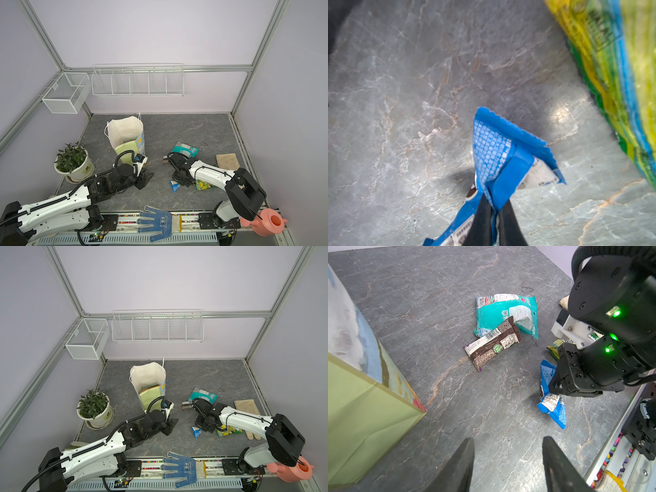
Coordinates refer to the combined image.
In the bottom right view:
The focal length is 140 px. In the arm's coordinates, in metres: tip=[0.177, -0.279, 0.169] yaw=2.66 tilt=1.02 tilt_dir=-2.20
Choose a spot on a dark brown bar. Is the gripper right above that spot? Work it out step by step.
Dark brown bar: pixel (494, 344)
Where the gripper would land: (483, 452)
Gap right in the image ≈ 0.004 m
Gap up in the image ≈ 0.175 m
Image right, in the arm's axes = (cos(yaw), sin(yaw)) = (cos(2.66), sin(2.66)) = (-0.886, 0.463)
Image up, in the arm's axes = (-sin(yaw), cos(yaw)) = (-0.463, -0.886)
Move = gap right * image right + gap up * image up = 0.004 * (-0.886, 0.463) + 0.175 * (-0.463, -0.886) = (-0.085, -0.153) m
Target = tip + move = (0.177, -0.279) + (-0.085, -0.153) = (0.092, -0.432) m
Length of the move = sqrt((-0.085)^2 + (-0.153)^2) = 0.175 m
Lined up (within 0.02 m)? 0.175 >= 0.02, so no
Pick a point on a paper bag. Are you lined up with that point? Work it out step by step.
Paper bag: pixel (349, 405)
Where the gripper would land: (483, 452)
Gap right in the image ≈ -0.118 m
Gap up in the image ≈ 0.027 m
Image right, in the arm's axes = (cos(yaw), sin(yaw)) = (cos(2.66), sin(2.66)) = (-0.886, 0.463)
Image up, in the arm's axes = (-sin(yaw), cos(yaw)) = (-0.463, -0.886)
Move = gap right * image right + gap up * image up = -0.118 * (-0.886, 0.463) + 0.027 * (-0.463, -0.886) = (0.092, -0.079) m
Target = tip + move = (0.177, -0.279) + (0.092, -0.079) = (0.269, -0.358) m
Length of the move = sqrt(0.092^2 + (-0.079)^2) = 0.121 m
Lined up (within 0.02 m)? 0.121 >= 0.02, so no
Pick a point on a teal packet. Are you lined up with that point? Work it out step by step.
Teal packet: pixel (506, 312)
Where the gripper would land: (483, 452)
Gap right in the image ≈ 0.030 m
Gap up in the image ≈ 0.262 m
Image right, in the arm's axes = (cos(yaw), sin(yaw)) = (cos(2.66), sin(2.66)) = (-0.886, 0.463)
Image up, in the arm's axes = (-sin(yaw), cos(yaw)) = (-0.463, -0.886)
Move = gap right * image right + gap up * image up = 0.030 * (-0.886, 0.463) + 0.262 * (-0.463, -0.886) = (-0.148, -0.218) m
Target = tip + move = (0.177, -0.279) + (-0.148, -0.218) = (0.029, -0.497) m
Length of the move = sqrt((-0.148)^2 + (-0.218)^2) = 0.263 m
Lined up (within 0.02 m)? 0.263 >= 0.02, so no
